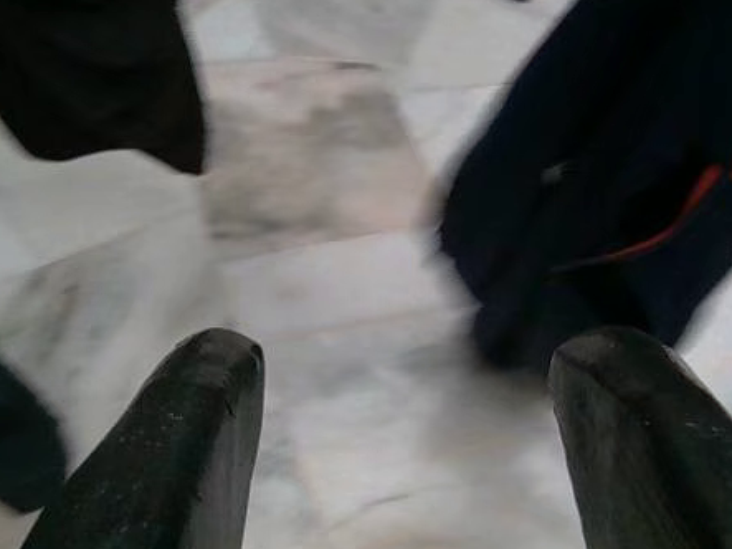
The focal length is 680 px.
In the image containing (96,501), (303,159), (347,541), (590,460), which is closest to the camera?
(96,501)

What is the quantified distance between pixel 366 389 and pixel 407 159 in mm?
330

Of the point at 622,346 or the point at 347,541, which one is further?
the point at 347,541

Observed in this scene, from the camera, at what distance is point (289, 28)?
106.5 centimetres

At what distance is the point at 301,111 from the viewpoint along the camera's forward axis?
38.83 inches

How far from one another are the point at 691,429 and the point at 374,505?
0.703 meters

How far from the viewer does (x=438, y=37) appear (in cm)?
103.0

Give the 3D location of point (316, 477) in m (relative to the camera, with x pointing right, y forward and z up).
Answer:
(-0.056, 0.746, -0.229)

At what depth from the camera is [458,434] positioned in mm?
766

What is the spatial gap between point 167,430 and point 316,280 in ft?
2.610

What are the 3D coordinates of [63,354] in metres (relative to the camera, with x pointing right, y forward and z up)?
(-0.380, 0.833, -0.101)

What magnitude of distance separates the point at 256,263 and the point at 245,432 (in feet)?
2.624

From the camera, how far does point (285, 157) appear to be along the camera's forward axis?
37.43 inches

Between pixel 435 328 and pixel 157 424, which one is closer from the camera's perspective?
pixel 157 424

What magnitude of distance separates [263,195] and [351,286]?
18.5 cm

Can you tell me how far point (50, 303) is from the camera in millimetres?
866

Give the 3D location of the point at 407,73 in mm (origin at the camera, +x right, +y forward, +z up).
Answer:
(60, 1003, 292)

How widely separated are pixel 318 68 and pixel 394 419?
21.43 inches

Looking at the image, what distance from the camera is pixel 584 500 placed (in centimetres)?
8.9

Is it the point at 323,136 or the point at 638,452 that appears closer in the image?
the point at 638,452

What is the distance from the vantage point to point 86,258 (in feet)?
2.932

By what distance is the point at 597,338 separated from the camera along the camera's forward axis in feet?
0.309

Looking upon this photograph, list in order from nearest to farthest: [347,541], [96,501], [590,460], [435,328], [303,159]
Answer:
1. [96,501]
2. [590,460]
3. [347,541]
4. [435,328]
5. [303,159]
